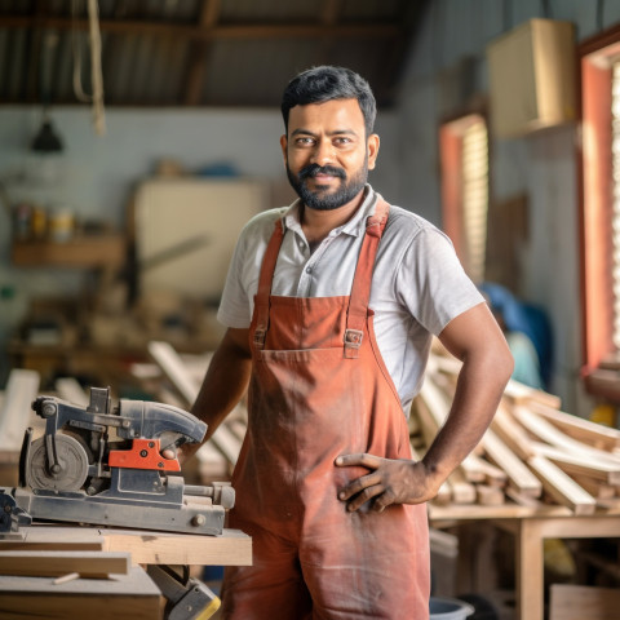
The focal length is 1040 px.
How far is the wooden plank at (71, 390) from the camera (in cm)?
558.4
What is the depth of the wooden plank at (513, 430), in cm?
418.4
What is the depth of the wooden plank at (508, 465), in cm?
385.9
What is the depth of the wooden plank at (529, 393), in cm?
461.7
